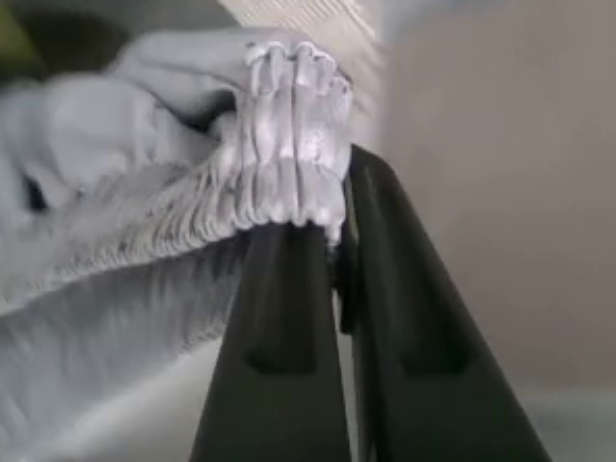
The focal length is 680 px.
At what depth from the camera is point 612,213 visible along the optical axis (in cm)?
105.1

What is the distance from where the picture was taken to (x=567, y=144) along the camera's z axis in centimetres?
112.7

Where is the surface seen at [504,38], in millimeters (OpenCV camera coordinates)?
(368, -363, 1259)

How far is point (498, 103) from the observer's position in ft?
4.04

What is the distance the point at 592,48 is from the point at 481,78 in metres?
0.20

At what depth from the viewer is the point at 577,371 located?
3.364 feet

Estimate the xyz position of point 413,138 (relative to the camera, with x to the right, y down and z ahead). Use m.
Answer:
(0.206, -0.186, 1.334)

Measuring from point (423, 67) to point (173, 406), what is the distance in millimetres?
815

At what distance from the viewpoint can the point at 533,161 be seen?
1156 mm

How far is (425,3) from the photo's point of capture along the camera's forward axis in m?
1.41

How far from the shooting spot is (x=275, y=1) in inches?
30.66

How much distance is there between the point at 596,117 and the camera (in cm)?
110.7

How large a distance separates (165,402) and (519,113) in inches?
30.38

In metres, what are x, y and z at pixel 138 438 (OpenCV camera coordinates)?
(-0.248, 0.300, 0.985)

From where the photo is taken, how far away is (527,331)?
1.09m

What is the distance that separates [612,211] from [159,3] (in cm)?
73.9
